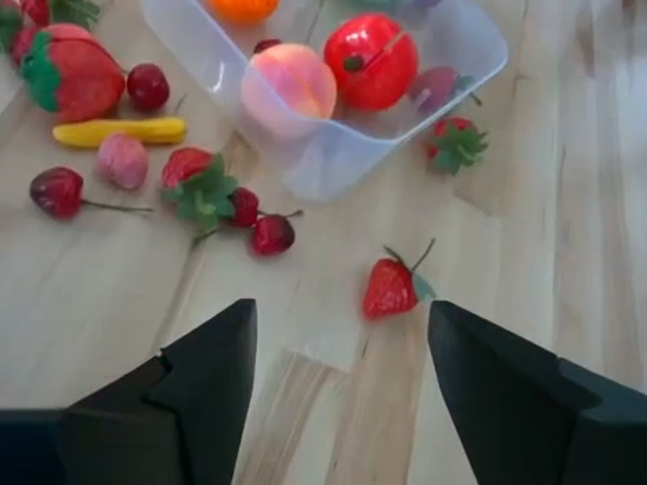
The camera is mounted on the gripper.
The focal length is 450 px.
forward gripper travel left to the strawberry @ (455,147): 20.7 cm
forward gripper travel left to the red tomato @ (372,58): 18.9 cm
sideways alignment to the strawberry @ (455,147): right by 9.1 cm
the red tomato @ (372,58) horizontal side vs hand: right
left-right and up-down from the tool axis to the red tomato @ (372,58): right by 3.0 cm, up by 6.7 cm
